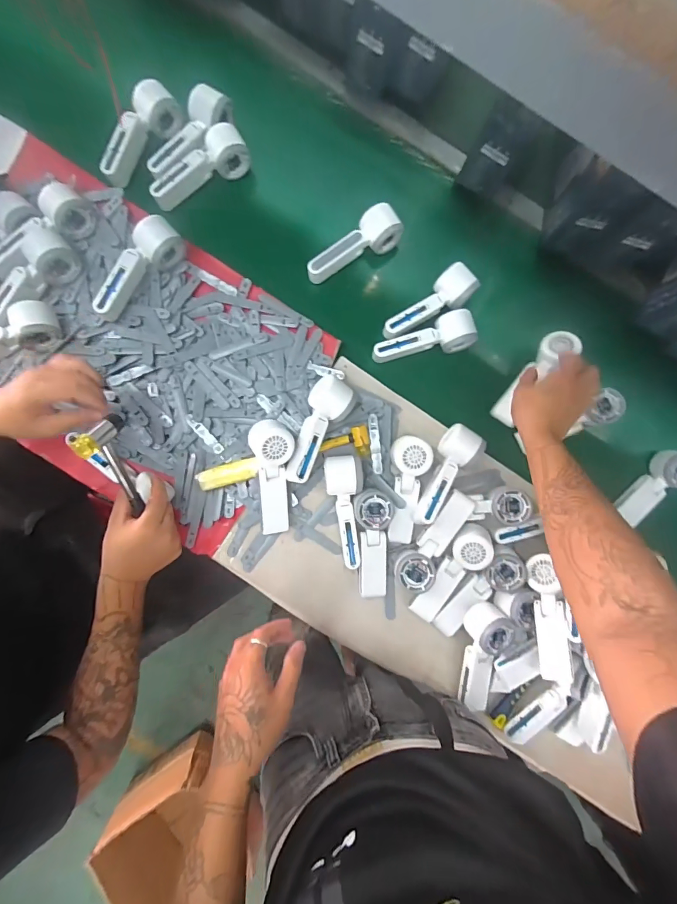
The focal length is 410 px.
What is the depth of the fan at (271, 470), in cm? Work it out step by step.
Edge pixels: (267, 419), (286, 531)
True size: about 17.1 cm
Size in the image = sqrt((286 - 267)^2 + (531 - 419)^2) = 114 px
Distance from the camera = focal length * true size / size in the image = 410 * 17.1 / 114 = 61.5 cm
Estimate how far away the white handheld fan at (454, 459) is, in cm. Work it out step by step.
Edge pixels: (476, 434), (415, 521)
True size: about 16.5 cm
Size in the image = sqrt((476 - 415)^2 + (521 - 434)^2) = 106 px
Distance from the camera = focal length * true size / size in the image = 410 * 16.5 / 106 = 63.8 cm
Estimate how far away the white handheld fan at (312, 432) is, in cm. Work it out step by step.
Edge pixels: (345, 382), (286, 479)
True size: about 16.9 cm
Size in the image = sqrt((345 - 286)^2 + (479 - 382)^2) = 114 px
Distance from the camera = focal length * true size / size in the image = 410 * 16.9 / 114 = 60.8 cm
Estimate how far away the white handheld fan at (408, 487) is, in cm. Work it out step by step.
Edge pixels: (413, 435), (408, 544)
True size: about 16.7 cm
Size in the image = sqrt((413 - 408)^2 + (544 - 435)^2) = 109 px
Distance from the camera = focal length * true size / size in the image = 410 * 16.7 / 109 = 62.8 cm
